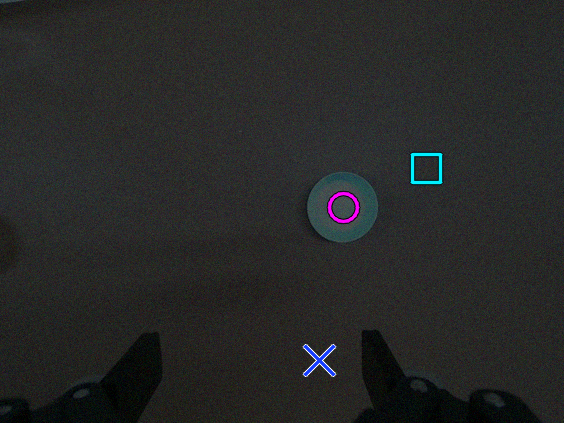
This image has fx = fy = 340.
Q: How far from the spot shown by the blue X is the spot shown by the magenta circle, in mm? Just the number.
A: 295
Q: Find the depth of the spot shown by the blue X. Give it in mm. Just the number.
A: 648
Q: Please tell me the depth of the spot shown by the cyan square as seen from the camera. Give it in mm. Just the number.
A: 614
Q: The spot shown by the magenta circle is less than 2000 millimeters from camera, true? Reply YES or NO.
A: YES
